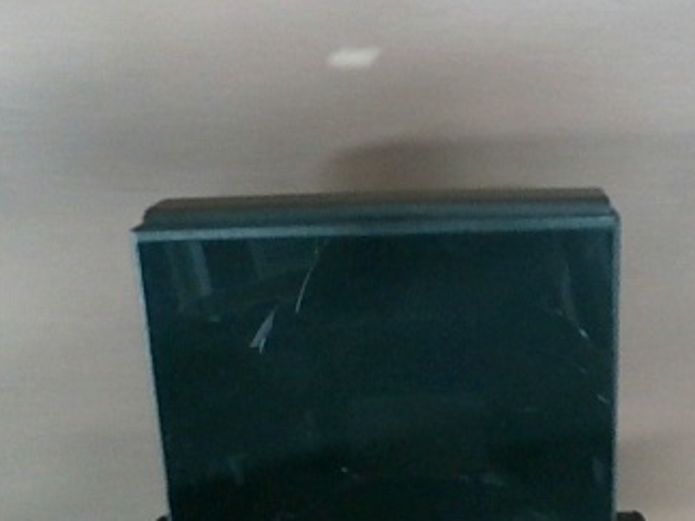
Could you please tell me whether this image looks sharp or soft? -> The image looks rather soft, with little fine detail.
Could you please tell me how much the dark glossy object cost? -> I can't tell from the photo.
Checking: how far is the point at column 391, row 236 from my camera right now? (in millimetres) -> Approximately 130 mm.
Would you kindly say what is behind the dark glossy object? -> A plain, pale greyish surface is behind the dark glossy object.
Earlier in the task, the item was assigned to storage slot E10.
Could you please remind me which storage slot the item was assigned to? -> The item was assigned to storage slot E10.
What distance is the point at pixel column 387, row 440 from the camera at? (in millimetres) -> About 138 mm.
